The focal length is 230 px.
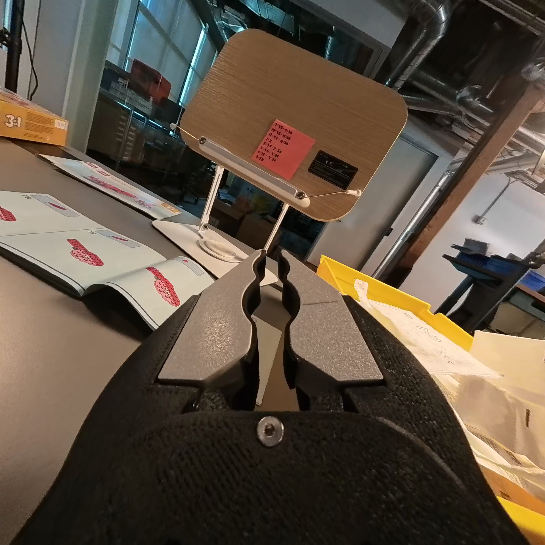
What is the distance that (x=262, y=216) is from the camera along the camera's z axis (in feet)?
12.26

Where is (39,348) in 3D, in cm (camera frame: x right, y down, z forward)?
(-15.0, 4.9, 14.7)

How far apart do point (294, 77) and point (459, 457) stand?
0.49 metres

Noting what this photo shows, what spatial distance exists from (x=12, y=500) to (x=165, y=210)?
0.49m

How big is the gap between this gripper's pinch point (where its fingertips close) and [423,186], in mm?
4358

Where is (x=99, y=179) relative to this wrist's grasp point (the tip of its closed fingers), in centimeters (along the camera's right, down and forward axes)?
(-35.0, -17.5, 31.1)

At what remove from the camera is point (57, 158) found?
44.8cm

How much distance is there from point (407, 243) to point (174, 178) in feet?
12.62

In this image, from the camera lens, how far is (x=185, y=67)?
4446 mm

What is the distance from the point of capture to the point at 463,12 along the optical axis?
217.7cm

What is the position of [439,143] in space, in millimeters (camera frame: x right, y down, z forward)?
(2442, -1879, 3337)

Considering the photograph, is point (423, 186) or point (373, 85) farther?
point (423, 186)

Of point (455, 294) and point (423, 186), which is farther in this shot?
point (423, 186)

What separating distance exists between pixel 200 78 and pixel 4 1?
3.54 m

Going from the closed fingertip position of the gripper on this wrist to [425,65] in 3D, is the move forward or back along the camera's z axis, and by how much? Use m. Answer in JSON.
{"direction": "forward", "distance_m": 2.454}

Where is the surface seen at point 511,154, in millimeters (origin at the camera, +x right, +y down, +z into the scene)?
(2883, -1425, 2757)

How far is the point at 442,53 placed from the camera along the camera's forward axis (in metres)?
2.59

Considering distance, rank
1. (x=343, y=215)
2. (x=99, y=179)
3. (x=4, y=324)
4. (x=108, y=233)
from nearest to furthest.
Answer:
(x=4, y=324)
(x=108, y=233)
(x=343, y=215)
(x=99, y=179)

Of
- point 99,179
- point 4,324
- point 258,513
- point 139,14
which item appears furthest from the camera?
point 139,14

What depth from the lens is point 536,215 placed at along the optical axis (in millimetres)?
3984

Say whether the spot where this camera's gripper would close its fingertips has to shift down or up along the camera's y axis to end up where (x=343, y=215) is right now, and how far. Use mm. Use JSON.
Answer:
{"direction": "up", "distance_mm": 76}

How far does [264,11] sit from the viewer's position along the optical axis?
9.698 feet

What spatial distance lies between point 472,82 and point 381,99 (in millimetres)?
3142

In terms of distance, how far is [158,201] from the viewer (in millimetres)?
528

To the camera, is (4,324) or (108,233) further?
(108,233)

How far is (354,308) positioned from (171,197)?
3.94m

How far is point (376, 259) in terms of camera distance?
13.174ft
